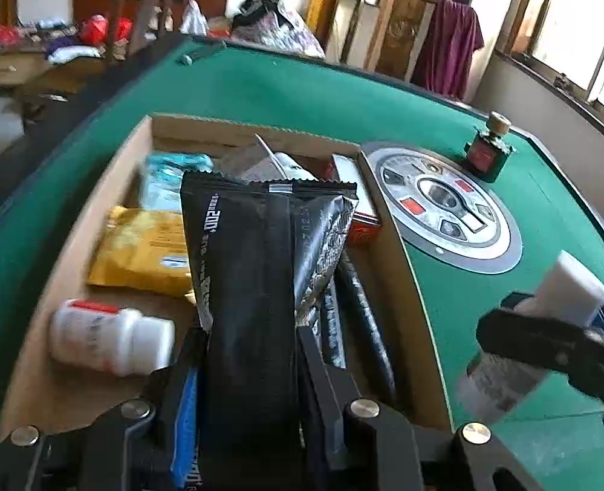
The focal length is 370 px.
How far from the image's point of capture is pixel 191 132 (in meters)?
0.317

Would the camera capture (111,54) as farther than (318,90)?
Yes

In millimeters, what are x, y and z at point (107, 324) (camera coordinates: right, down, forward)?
(-89, 37, 153)

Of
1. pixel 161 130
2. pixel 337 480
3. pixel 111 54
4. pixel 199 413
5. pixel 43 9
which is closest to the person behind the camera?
pixel 337 480

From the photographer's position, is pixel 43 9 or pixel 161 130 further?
pixel 43 9

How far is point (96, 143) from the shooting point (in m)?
0.316

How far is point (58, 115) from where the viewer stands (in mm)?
332

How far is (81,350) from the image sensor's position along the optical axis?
0.483 feet

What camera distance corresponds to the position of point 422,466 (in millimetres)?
69

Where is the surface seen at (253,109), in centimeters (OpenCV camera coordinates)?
(-5.8, -17.3, 44.6)

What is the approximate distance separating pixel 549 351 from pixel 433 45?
1.374 metres

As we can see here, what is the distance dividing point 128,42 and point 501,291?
1165 millimetres

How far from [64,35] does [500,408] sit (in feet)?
8.483

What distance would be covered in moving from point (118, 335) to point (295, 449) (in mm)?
107

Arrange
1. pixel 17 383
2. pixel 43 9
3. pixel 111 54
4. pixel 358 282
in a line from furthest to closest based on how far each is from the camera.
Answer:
pixel 43 9 > pixel 111 54 > pixel 358 282 > pixel 17 383

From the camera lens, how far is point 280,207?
131mm

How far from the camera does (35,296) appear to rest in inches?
7.29

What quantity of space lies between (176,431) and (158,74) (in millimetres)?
532

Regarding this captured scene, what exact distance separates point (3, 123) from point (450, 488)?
7.768ft

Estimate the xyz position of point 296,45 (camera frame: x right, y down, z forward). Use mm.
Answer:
(-1, -1042, 1749)

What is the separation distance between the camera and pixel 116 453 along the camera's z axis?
58mm

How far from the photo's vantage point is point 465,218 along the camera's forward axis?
38.7 centimetres
